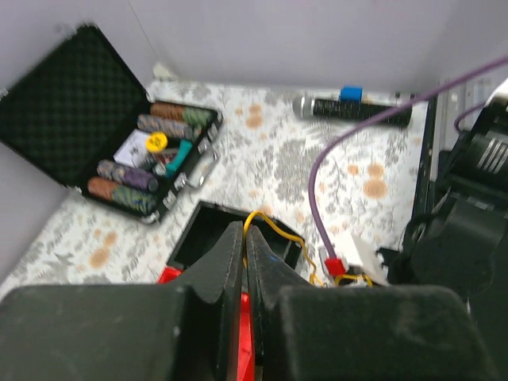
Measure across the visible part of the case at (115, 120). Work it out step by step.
True size ≈ 29.3 cm
Opposite edges: (70, 186), (141, 84)
Apparent size = √((141 − 70)² + (186 − 84)²) = 124 px
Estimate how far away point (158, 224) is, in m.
0.61
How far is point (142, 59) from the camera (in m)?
0.85
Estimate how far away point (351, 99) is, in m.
0.64
